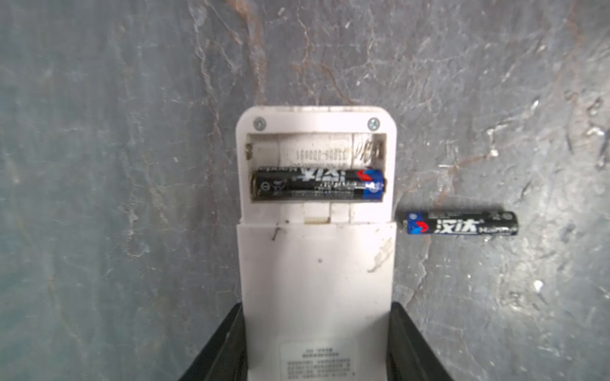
Operator: Depth of the point at (397, 156) from the viewer? Roughly is fine. Tell me briefly.
Robot: The point at (397, 156) sits 0.11 m from the camera.
Operator: Depth of the point at (142, 150) from the viewer? Roughly is fine. Tell me briefly.
Robot: The point at (142, 150) sits 0.17 m from the camera.
Operator: Depth of the point at (369, 140) from the viewer? Roughly is fine. Tell me briefly.
Robot: The point at (369, 140) sits 0.08 m from the camera.
Operator: Depth of the point at (356, 75) from the viewer? Roughly is fine. Tell me briefly.
Robot: The point at (356, 75) sits 0.11 m from the camera.
